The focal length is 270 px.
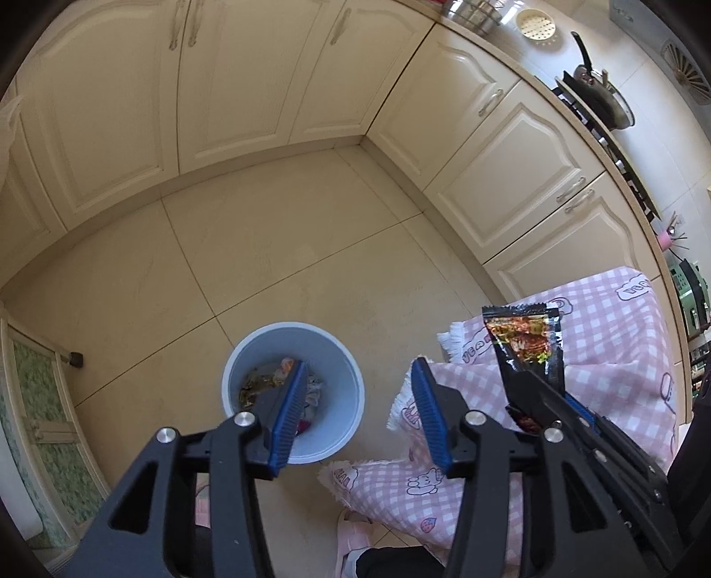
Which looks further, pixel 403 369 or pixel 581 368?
pixel 403 369

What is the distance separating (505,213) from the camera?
2.953 ft

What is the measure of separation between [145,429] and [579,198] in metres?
1.453

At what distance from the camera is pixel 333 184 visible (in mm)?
1048

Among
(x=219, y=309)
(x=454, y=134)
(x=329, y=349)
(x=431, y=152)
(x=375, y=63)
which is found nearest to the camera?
(x=329, y=349)

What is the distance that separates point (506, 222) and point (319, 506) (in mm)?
1136

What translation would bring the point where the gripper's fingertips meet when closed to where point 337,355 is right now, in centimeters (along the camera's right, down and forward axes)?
(-3.8, 7.6, 37.9)

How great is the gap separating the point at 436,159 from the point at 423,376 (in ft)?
3.681

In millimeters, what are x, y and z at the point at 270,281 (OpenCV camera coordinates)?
(-258, -45, 779)

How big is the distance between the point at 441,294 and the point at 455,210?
0.366 meters

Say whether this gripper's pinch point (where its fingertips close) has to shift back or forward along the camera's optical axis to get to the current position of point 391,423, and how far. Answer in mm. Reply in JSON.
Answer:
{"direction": "forward", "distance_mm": 308}

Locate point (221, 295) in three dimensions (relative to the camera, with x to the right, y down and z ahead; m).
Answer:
(-0.382, -0.004, 0.700)

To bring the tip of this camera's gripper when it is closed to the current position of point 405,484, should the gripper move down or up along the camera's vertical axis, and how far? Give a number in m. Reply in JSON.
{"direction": "down", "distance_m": 0.274}

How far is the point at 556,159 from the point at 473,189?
1.214 feet

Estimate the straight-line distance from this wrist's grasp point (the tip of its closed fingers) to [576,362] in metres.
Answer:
0.279

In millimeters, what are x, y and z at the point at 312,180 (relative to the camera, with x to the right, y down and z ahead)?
(-182, -461, 1011)

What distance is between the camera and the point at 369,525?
52.7 centimetres

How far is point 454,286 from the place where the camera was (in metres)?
1.088

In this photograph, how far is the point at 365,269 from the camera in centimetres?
93.6

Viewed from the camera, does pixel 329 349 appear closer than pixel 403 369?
Yes

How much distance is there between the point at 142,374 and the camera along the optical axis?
1.715 ft

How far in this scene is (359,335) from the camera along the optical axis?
826 mm

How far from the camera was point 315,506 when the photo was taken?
1.838 ft

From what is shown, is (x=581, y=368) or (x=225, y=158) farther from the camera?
(x=225, y=158)

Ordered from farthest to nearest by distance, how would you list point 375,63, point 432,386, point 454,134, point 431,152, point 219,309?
point 431,152
point 454,134
point 375,63
point 219,309
point 432,386

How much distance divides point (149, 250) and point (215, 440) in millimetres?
850

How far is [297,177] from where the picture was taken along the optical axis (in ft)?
3.233
